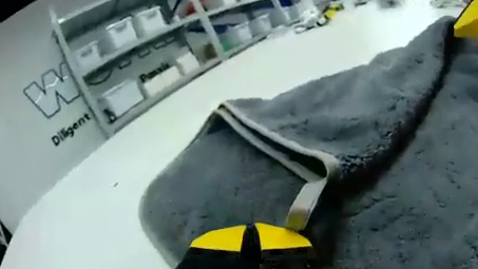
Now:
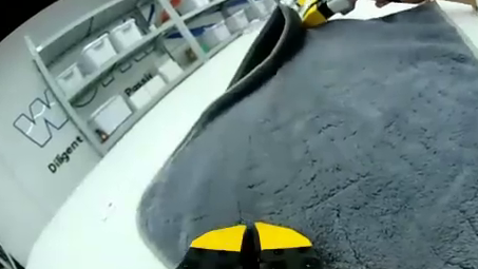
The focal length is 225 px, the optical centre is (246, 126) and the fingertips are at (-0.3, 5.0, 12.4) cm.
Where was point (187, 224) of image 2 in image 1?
[194, 218]
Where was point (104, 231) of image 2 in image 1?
[104, 212]
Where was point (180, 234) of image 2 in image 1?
[185, 229]
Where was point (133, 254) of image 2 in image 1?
[131, 241]
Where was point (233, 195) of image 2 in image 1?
[242, 195]
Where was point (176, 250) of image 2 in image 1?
[179, 244]
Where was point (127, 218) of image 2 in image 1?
[130, 203]
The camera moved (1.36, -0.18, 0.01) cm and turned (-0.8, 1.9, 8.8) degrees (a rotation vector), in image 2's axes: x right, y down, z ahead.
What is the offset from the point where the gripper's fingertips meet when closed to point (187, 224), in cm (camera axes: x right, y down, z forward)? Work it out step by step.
Same point in image 1: (194, 218)
Lens distortion: too large to triangulate
Estimated depth ≈ 15.3 cm
Right of the camera ≈ -4.4 cm
Down from the camera ≈ 7.3 cm
Offset = (right, down, depth) - fingertips = (-4.4, 7.3, 15.3) - (-0.3, 5.0, 12.4) = (-4.1, 2.3, 2.9) cm
Would the fingertips close on that exact spot? no
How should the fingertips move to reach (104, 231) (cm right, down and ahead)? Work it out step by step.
Same point in image 1: (104, 212)
Lens distortion: too large to triangulate
Estimated depth ≈ 25.3 cm
Right of the camera ≈ -20.6 cm
Down from the camera ≈ 15.3 cm
Offset = (right, down, depth) - fingertips = (-20.6, 15.3, 25.3) - (-0.3, 5.0, 12.4) = (-20.3, 10.3, 12.9) cm
Would the fingertips close on that exact spot? no
